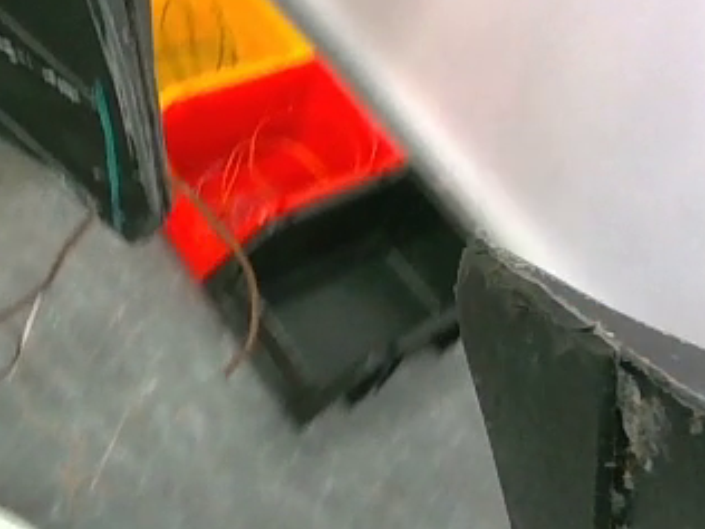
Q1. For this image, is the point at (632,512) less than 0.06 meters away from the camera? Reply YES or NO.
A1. NO.

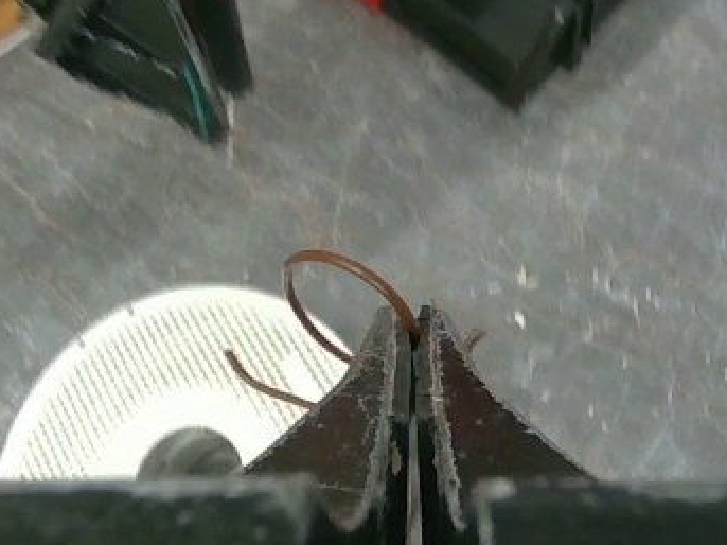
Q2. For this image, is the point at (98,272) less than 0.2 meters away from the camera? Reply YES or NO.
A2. NO.

